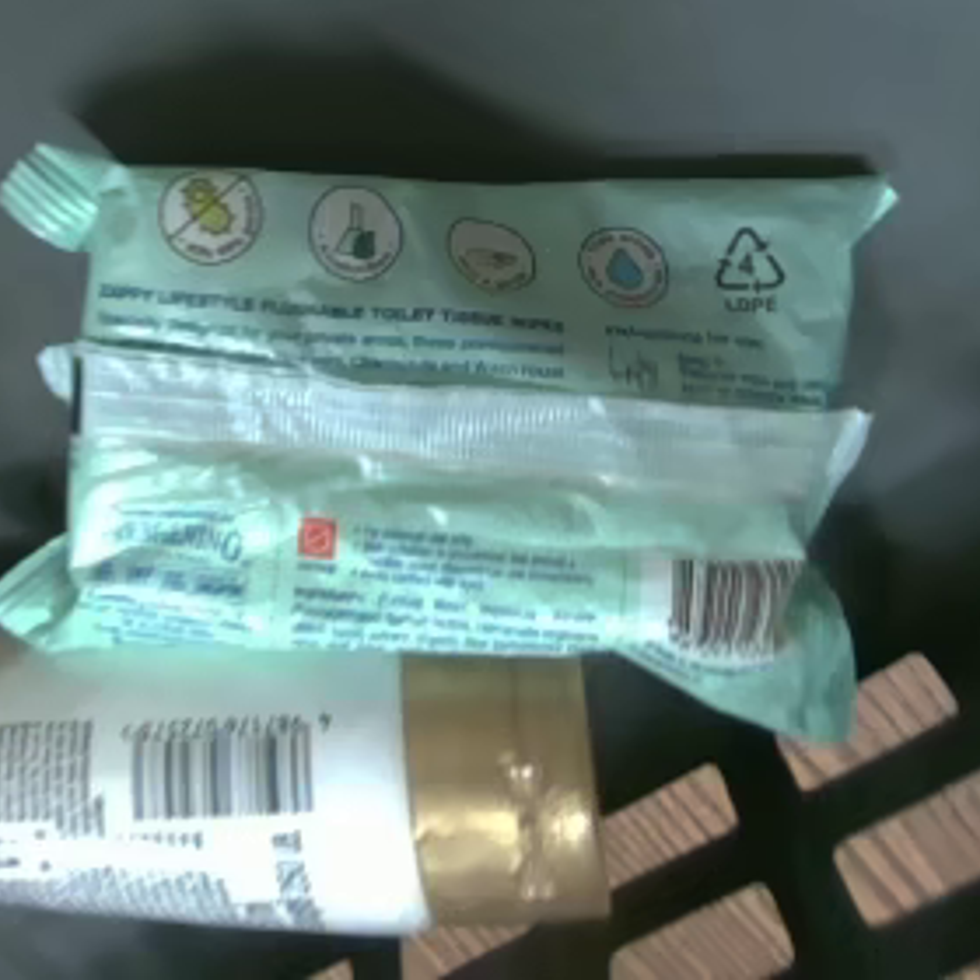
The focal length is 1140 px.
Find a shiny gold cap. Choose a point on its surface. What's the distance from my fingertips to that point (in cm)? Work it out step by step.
Where the fingertips would meet: pixel (375, 756), depth ~ 9.5 cm
Shiny gold cap: pixel (495, 712), depth ~ 15.5 cm
Forward = object depth - fingertip depth = 15.5 - 9.5 = 6.0 cm
Right of the fingertips ~ 1.6 cm
Down from the fingertips ~ 1.5 cm
Total distance = sqrt(forward**2 + right**2 + down**2) = sqrt(6.0**2 + 1.6**2 + 1.5**2) = 6.4 cm
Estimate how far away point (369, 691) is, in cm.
15.7
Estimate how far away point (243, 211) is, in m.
0.156
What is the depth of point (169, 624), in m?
0.159
